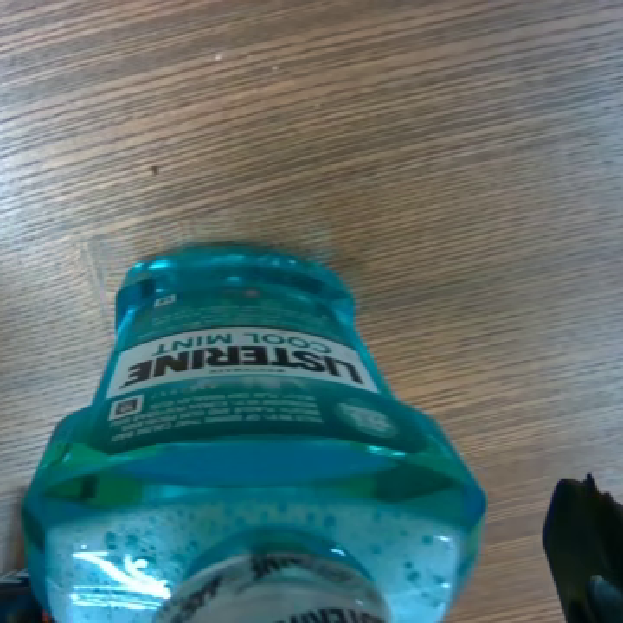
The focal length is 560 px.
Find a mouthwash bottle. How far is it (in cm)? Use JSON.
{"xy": [253, 495], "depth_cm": 8.2}
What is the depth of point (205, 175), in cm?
19.3
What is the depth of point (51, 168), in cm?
18.8
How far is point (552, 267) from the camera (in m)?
0.216
